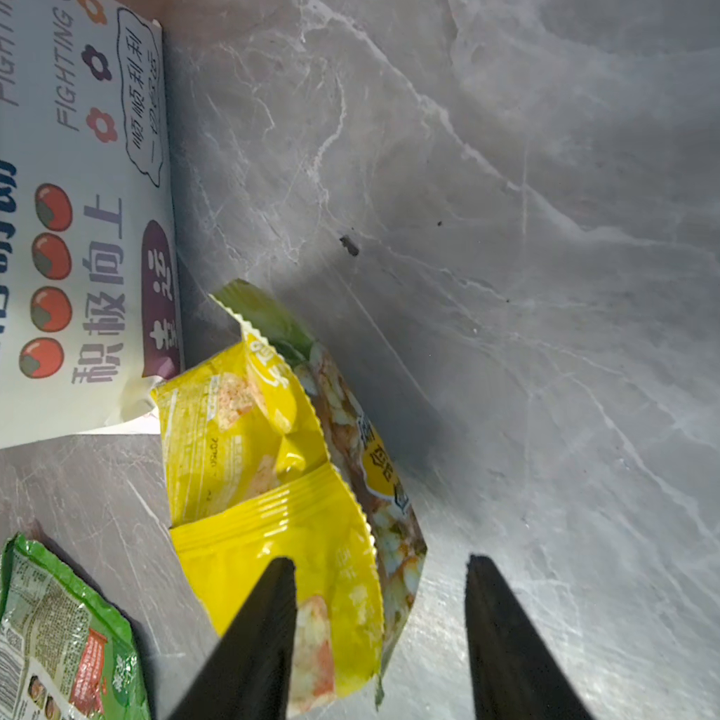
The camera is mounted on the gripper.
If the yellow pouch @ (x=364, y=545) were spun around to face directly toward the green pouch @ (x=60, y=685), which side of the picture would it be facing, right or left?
Left.
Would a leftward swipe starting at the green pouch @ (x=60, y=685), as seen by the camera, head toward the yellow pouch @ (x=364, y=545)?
No.
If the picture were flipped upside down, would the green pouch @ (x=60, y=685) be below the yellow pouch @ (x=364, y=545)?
No.
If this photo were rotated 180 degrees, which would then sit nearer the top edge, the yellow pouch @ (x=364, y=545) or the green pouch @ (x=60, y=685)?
The green pouch.
